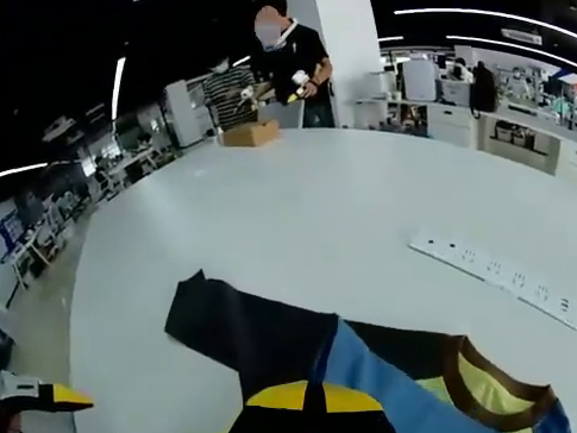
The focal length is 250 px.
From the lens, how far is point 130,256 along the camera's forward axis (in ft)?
1.746

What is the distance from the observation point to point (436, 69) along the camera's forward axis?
1631 mm

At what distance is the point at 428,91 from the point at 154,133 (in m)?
5.231

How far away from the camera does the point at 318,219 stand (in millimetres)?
456

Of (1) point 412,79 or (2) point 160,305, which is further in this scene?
(1) point 412,79

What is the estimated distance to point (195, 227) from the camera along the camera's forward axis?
21.63 inches

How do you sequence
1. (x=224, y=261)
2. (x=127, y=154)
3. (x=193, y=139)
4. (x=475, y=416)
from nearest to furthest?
(x=475, y=416) → (x=224, y=261) → (x=127, y=154) → (x=193, y=139)

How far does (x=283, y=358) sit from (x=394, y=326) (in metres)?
0.124

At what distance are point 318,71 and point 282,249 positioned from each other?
1169 mm

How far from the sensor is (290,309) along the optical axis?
28.4cm

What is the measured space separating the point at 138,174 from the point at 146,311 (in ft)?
16.667

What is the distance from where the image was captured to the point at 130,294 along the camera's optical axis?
39.7cm

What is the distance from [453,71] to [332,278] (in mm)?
4377

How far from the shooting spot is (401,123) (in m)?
2.480

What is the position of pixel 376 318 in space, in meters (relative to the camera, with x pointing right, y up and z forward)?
(0.097, -0.110, 0.249)

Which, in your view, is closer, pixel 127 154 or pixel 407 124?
pixel 407 124

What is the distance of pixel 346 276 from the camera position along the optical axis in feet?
1.039

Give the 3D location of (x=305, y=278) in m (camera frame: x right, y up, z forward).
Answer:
(0.022, -0.084, 0.331)

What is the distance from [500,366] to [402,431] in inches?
4.96

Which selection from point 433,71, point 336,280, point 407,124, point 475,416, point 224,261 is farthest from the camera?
point 407,124

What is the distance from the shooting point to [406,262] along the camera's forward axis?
312mm

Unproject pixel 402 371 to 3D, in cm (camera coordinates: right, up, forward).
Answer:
(10.5, -13.9, 18.1)

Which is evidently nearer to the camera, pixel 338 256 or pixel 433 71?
pixel 338 256
